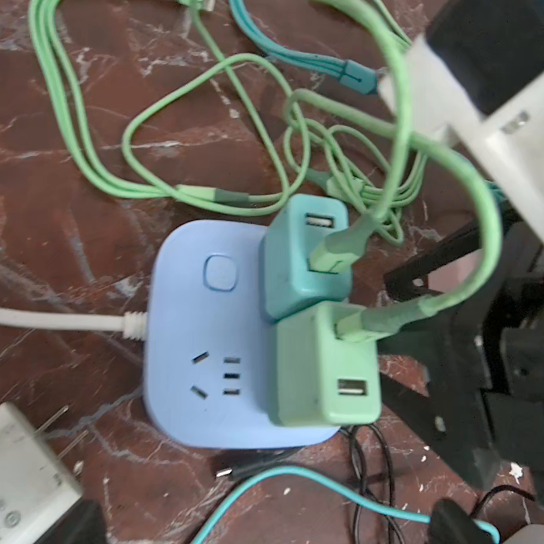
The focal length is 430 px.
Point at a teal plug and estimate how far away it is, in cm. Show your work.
Location: (310, 216)
Edge pixels: (305, 195), (308, 307)
Size in the image = sqrt((308 - 305)^2 + (307 - 195)^2) = 112 px
True size ≈ 4.2 cm
Distance = focal length * true size / size in the image = 430 * 4.2 / 112 = 16.1 cm
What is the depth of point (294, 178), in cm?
26.6
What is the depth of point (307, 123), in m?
0.259
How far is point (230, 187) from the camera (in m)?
0.249
